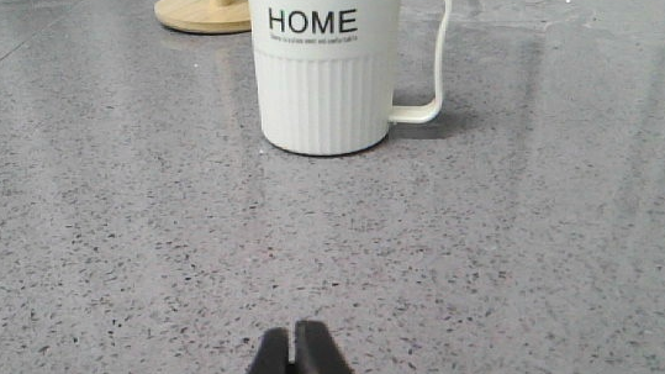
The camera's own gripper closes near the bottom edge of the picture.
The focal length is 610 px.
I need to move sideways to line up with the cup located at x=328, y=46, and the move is 1.7 cm to the right.
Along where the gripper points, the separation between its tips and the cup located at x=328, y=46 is 21.3 cm.
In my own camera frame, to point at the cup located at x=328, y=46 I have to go up.
